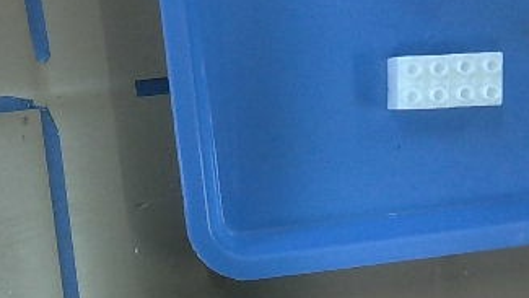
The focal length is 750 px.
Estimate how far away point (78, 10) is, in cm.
46.5
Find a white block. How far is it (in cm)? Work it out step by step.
Position in the image: (445, 78)
Edge pixels: (388, 83), (502, 78)
Apparent size = sqrt((502 - 388)**2 + (83 - 78)**2) = 114 px
True size ~ 6.8 cm
Distance from the camera = focal length * true size / apparent size = 750 * 6.8 / 114 = 44.7 cm
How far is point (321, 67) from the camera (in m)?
0.47
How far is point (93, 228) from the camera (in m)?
0.48
